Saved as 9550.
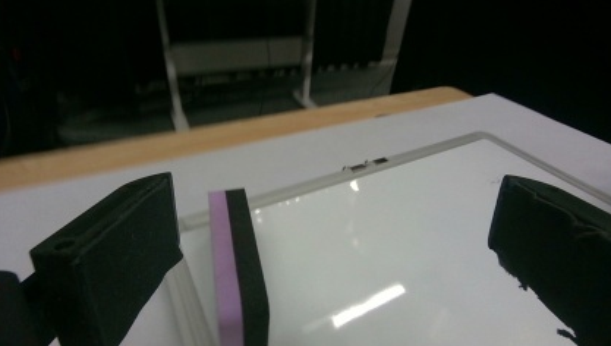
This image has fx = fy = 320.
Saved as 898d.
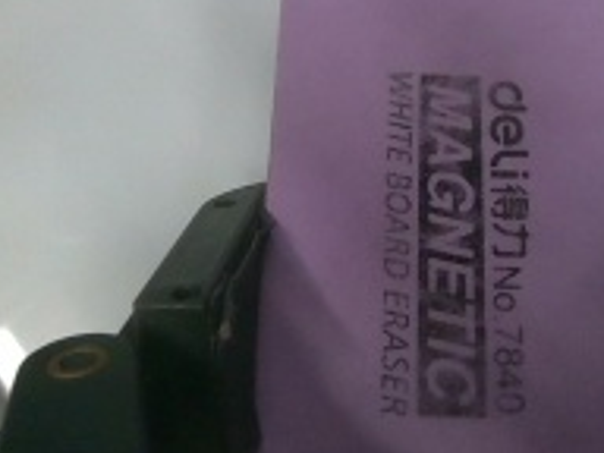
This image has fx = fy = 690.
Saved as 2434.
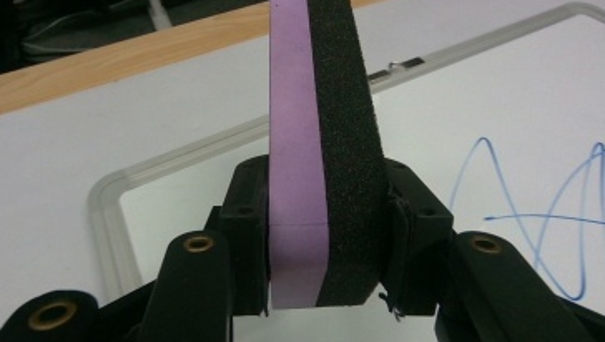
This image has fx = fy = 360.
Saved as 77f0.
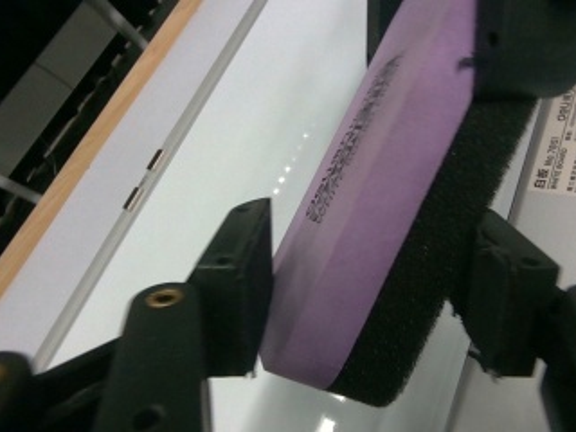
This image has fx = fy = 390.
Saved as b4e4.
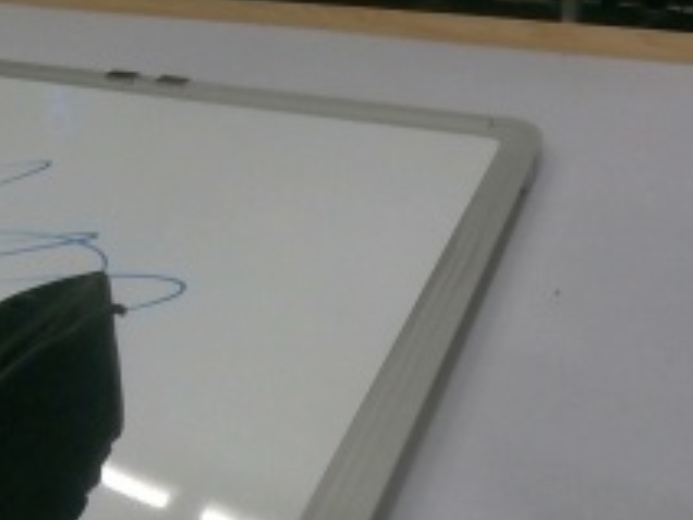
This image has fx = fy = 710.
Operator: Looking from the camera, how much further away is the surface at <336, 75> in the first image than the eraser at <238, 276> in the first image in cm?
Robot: 224.1
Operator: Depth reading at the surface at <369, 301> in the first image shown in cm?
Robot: 23.1
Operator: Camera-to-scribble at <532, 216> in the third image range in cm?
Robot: 20.5
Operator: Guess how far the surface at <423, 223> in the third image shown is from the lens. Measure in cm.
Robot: 7.1
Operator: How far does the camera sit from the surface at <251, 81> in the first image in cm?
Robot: 218.8
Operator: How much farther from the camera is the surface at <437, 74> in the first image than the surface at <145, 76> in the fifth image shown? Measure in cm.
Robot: 88.2
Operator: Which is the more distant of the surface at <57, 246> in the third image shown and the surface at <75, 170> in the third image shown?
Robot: surface at <75, 170> in the third image shown
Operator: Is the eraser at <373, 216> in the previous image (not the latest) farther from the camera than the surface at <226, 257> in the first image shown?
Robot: no
